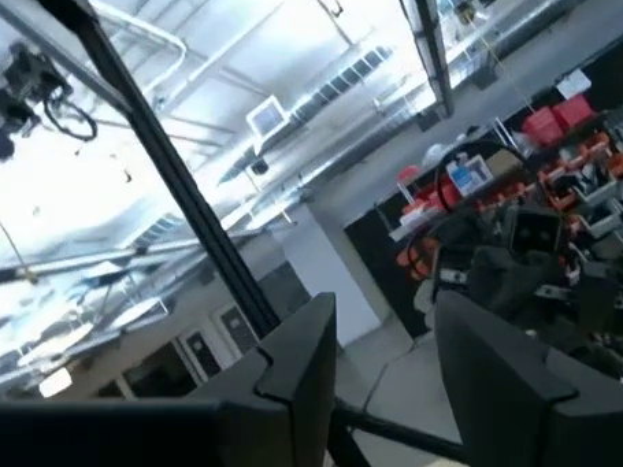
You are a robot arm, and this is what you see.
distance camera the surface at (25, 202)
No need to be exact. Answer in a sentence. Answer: From the lens, the surface at (25, 202) is about 3.2 meters away.
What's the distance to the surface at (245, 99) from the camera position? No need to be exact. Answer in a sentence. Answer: From the viewpoint of this photo, the surface at (245, 99) is 3.9 meters away.
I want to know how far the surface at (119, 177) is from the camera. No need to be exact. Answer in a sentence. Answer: The range from the camera to the surface at (119, 177) is 3.4 meters.
